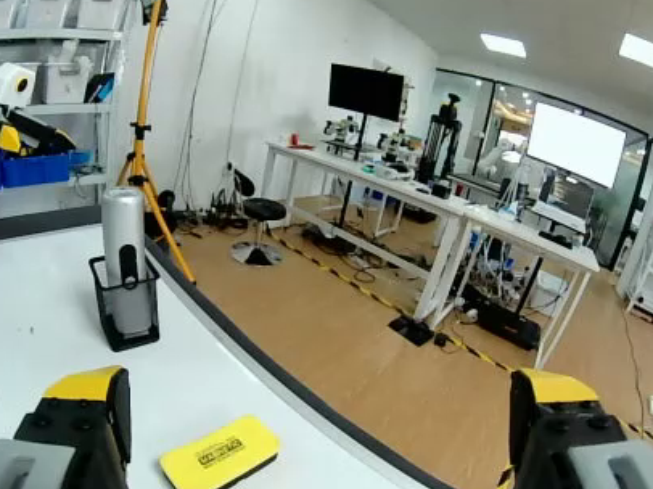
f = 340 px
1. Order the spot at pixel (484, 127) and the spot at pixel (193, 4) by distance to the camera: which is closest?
The spot at pixel (193, 4)
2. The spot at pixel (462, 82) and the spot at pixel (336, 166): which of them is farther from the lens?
The spot at pixel (462, 82)
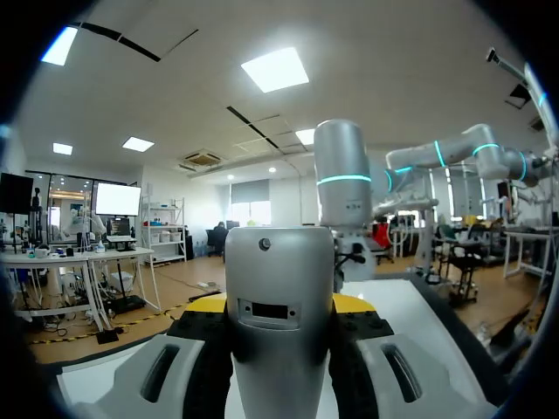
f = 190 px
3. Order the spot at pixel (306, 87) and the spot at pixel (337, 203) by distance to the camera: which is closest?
The spot at pixel (337, 203)
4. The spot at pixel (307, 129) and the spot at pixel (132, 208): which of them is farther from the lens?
The spot at pixel (307, 129)
